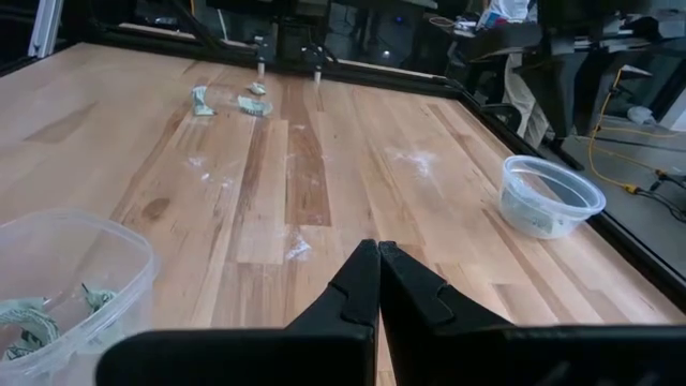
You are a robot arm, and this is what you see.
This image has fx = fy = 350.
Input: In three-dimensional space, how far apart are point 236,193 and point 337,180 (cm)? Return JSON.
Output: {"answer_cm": 11.2}
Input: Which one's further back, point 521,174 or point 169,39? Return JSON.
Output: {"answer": "point 169,39"}
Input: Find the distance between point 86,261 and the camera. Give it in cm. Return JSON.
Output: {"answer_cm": 24.2}
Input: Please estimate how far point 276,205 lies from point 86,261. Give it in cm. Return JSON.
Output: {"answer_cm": 15.2}
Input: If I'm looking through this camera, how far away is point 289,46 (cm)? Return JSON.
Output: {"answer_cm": 66.0}
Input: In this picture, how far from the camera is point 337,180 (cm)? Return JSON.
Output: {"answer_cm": 39.3}
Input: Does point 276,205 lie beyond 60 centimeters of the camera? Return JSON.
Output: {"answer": false}
